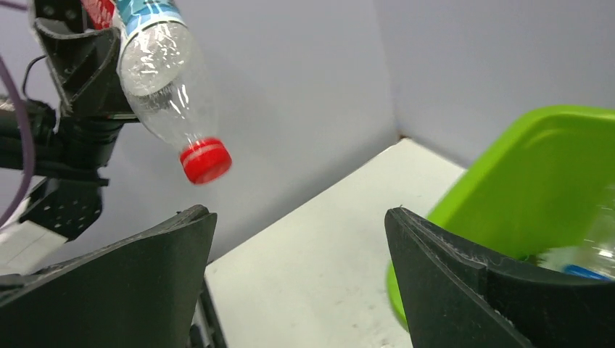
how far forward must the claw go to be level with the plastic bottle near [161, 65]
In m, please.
0.126 m forward.
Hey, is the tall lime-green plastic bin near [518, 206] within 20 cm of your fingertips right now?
No
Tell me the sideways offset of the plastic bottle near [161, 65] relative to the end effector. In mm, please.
102 mm to the left to line up with the plastic bottle near [161, 65].
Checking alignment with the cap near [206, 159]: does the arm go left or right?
I'd say left.
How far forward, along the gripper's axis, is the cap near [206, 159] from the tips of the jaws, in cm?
About 6.5 cm along the axis.
